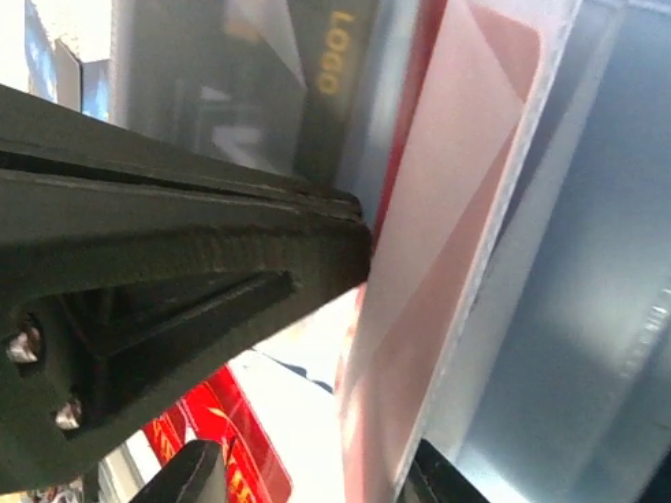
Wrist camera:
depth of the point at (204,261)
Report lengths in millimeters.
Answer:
97 millimeters
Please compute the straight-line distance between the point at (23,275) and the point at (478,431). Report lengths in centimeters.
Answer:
8.3 centimeters
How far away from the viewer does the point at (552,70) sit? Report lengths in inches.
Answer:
3.0 inches
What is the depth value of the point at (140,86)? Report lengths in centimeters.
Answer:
13.5 centimeters
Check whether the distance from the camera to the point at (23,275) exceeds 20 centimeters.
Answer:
no
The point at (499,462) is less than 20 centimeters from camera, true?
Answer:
yes
